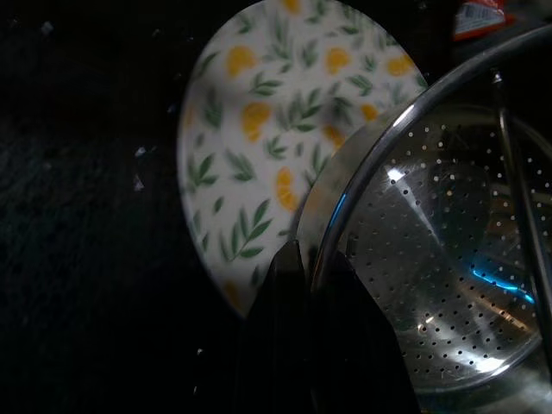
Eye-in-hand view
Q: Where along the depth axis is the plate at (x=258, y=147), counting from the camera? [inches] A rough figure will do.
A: Close to 6 in.
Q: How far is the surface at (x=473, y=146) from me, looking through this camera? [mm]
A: It's about 151 mm away.
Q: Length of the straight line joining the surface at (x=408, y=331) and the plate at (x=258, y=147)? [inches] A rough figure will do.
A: The distance is about 4 in.
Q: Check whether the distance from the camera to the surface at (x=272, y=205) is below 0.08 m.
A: no
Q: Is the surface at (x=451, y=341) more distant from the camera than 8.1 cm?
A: yes
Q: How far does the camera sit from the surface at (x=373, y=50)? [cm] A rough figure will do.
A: The depth is 20 cm.
